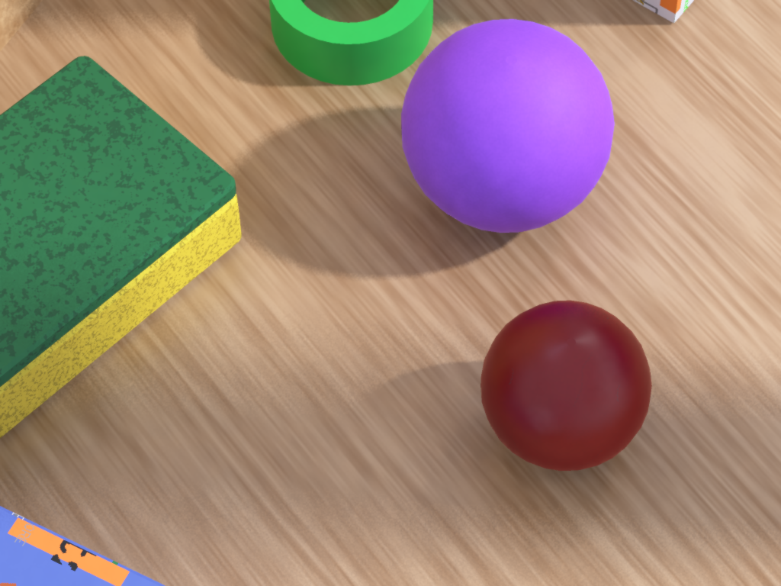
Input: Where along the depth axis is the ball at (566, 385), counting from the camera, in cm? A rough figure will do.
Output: 52 cm
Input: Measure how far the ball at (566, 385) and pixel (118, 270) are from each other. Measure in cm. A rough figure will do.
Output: 12 cm
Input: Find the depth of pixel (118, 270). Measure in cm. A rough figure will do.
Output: 56 cm
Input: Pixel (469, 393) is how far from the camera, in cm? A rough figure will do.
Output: 57 cm
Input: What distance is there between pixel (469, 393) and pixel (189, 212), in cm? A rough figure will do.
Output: 9 cm
